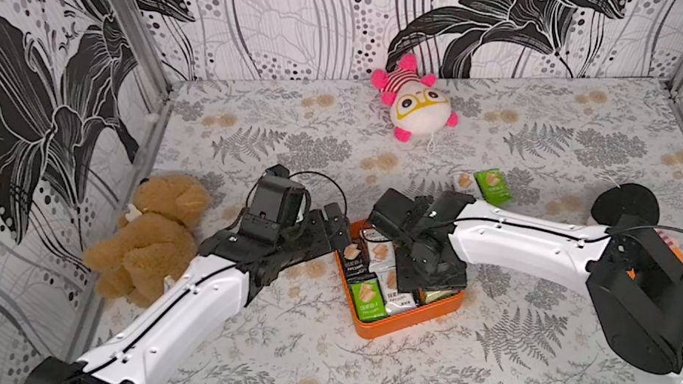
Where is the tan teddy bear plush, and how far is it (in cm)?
(167, 206), 93.0 cm
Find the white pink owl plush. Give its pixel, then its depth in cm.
(416, 106), 109.8 cm
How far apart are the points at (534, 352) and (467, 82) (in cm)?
60.7
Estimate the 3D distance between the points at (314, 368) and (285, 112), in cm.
54.6
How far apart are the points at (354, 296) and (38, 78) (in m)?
0.606
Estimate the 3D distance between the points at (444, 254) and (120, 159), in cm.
76.8
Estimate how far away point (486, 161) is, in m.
1.100
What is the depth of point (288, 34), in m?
1.174
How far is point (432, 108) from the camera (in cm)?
110.8
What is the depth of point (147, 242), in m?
0.876
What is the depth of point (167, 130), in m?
1.164
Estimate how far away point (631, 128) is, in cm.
116.0
